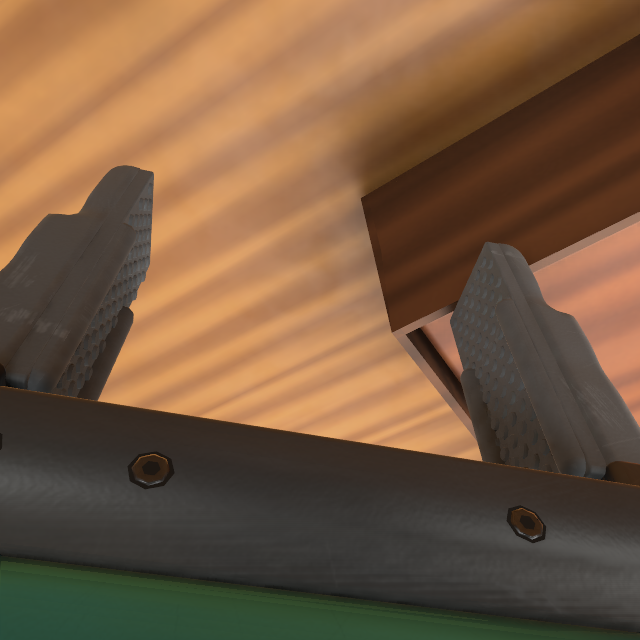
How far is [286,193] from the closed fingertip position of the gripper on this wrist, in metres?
0.080

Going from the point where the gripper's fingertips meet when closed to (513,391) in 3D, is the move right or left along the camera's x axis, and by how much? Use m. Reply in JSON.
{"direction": "right", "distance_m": 0.043}

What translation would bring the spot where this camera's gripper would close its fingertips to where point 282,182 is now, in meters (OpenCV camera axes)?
(-0.013, -0.036, 0.068)

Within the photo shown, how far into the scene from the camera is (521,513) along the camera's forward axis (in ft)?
0.217

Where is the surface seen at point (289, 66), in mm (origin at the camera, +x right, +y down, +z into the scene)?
(-10, -87, 192)

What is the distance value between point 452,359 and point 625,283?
0.056 meters

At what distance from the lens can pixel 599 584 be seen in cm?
6.1

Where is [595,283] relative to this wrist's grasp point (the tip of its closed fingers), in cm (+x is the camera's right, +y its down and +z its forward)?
(8.3, 0.7, 1.5)

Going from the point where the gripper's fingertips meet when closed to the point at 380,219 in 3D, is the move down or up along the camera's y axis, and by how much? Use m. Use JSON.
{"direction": "up", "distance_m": 0.019}

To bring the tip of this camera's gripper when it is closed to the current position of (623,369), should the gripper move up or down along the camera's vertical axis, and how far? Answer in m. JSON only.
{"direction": "down", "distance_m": 0.035}

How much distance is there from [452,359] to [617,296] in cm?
5.3

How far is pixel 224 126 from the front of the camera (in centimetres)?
20.5

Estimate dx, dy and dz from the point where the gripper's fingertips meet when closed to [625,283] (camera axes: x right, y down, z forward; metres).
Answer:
(0.093, 0.007, 0.015)

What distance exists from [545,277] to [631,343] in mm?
47

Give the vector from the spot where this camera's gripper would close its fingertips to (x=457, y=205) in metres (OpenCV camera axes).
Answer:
(0.048, -0.020, 0.037)

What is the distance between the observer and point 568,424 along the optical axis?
0.320 feet

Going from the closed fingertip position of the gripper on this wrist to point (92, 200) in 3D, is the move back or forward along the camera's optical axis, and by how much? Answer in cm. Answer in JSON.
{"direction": "back", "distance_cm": 3.1}

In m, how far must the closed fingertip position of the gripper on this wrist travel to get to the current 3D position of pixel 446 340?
0.055

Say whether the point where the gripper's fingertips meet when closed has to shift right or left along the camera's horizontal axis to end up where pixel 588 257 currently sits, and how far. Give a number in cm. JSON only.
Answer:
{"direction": "right", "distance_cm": 7.8}

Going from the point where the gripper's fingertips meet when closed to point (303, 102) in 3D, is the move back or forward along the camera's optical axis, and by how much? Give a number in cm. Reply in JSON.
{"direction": "forward", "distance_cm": 4.8}
